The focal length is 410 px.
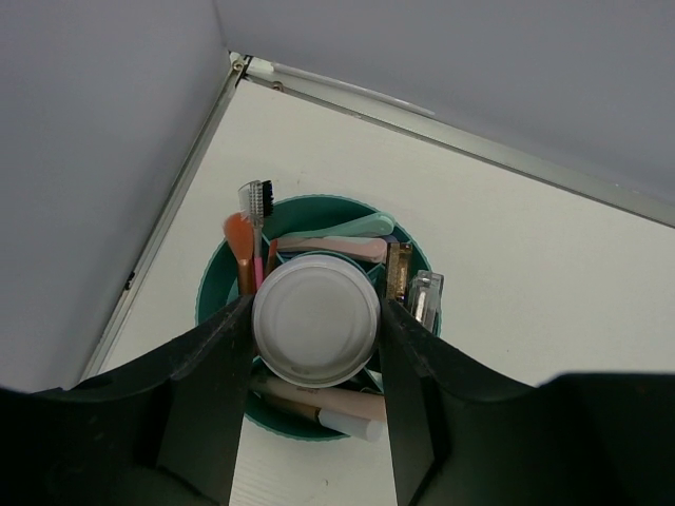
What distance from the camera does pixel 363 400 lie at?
224mm

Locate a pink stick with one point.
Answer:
[338,249]

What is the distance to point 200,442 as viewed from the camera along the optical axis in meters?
0.09

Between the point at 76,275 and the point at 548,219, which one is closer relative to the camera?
the point at 76,275

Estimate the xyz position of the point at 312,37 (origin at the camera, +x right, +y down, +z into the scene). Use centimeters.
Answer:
(-1.9, -19.8, 36.5)

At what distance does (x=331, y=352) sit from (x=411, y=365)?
0.140ft

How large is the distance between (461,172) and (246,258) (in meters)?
0.23

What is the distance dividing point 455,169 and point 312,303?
29.8 cm

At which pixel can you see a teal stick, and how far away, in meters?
[348, 227], 0.275 meters

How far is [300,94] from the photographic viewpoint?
0.41m

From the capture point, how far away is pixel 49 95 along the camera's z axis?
0.23 metres

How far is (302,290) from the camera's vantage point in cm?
12.9

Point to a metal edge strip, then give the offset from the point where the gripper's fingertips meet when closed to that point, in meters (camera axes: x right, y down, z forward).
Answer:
(462, 136), offset (0.134, -0.139, 0.259)

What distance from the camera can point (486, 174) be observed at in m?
0.38

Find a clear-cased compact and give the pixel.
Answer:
[425,295]

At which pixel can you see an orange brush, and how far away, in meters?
[242,248], 0.255 meters

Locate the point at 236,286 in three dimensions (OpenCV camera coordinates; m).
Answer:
(-0.068, 0.019, 0.288)

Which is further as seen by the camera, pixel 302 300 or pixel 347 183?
pixel 347 183

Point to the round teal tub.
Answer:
[211, 306]

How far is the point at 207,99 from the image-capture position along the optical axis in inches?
15.83

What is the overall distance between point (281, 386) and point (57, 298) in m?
0.19

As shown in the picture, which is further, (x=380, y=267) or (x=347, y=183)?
(x=347, y=183)

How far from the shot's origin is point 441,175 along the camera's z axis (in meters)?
0.38
